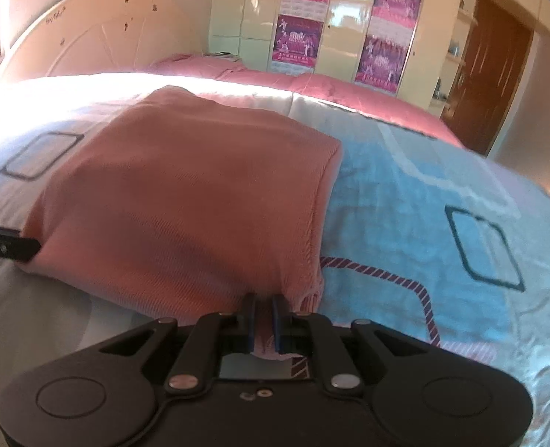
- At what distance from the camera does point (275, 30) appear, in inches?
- 75.7 inches
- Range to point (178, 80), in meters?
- 0.482 meters
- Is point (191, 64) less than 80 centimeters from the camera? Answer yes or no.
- No
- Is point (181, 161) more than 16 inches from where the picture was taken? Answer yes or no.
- No
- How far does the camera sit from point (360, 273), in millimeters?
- 197 millimeters
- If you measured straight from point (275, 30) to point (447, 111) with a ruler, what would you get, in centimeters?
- 193.3 centimeters
